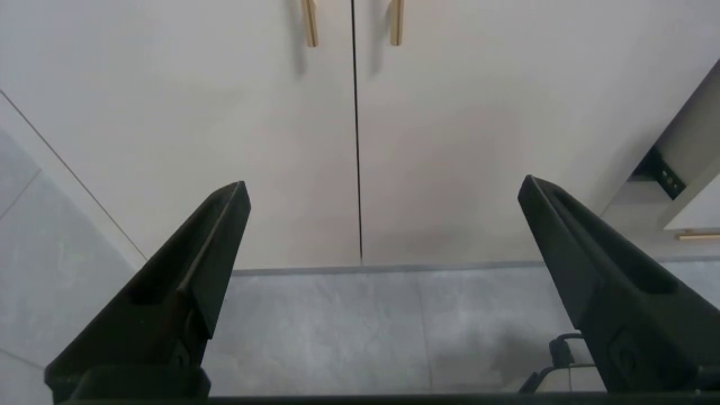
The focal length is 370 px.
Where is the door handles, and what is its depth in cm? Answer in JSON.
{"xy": [308, 23], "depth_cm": 32.0}
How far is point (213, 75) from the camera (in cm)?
38.2
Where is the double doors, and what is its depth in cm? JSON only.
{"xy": [451, 134], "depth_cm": 45.5}
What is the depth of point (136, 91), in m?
0.392
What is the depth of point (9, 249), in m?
0.439
